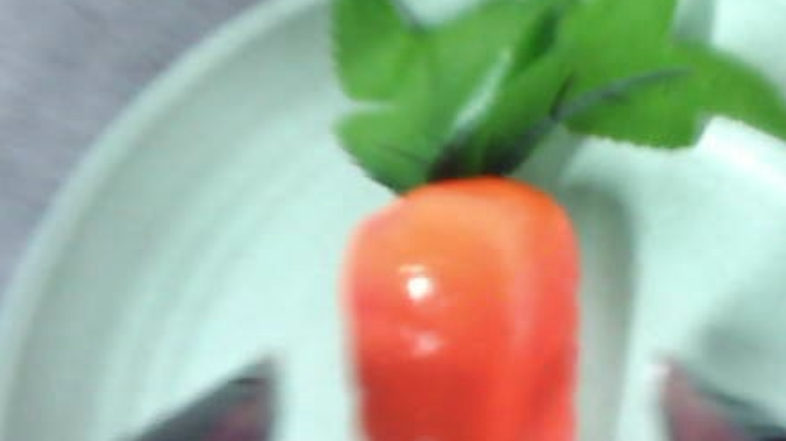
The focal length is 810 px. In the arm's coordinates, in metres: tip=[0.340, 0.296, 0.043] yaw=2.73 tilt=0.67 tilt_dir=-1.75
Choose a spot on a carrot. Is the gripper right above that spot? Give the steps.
Carrot: at (467, 384)
Going straight down, the gripper lands at: (471, 374)
Gap right in the picture: about 0.002 m
Gap up in the picture: about -0.004 m
Picture right, in the arm's axes = (cos(yaw), sin(yaw)) = (cos(2.73), sin(2.73)) = (-0.916, 0.400)
Picture up, in the arm's axes = (-sin(yaw), cos(yaw)) = (-0.400, -0.916)
Move = gap right * picture right + gap up * picture up = 0.002 * (-0.916, 0.400) + (-0.004) * (-0.400, -0.916) = (0.000, 0.004) m
Goal = tip + move = (0.340, 0.296) + (0.000, 0.004) = (0.340, 0.300) m
Length of the move = sqrt(0.000^2 + 0.004^2) = 0.004 m
Lined up (within 0.02 m)? 0.004 < 0.02, so yes
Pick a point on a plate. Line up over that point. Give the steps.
Plate: at (155, 257)
Going straight down, the gripper lands at: (471, 374)
Gap right in the picture: about -0.074 m
Gap up in the picture: about 0.028 m
Picture right, in the arm's axes = (cos(yaw), sin(yaw)) = (cos(2.73), sin(2.73)) = (-0.916, 0.400)
Picture up, in the arm's axes = (-sin(yaw), cos(yaw)) = (-0.400, -0.916)
Move = gap right * picture right + gap up * picture up = -0.074 * (-0.916, 0.400) + 0.028 * (-0.400, -0.916) = (0.057, -0.055) m
Goal = tip + move = (0.340, 0.296) + (0.057, -0.055) = (0.397, 0.241) m
Length of the move = sqrt(0.057^2 + (-0.055)^2) = 0.079 m
Already lined up (within 0.02 m)? 0.079 >= 0.02, so no
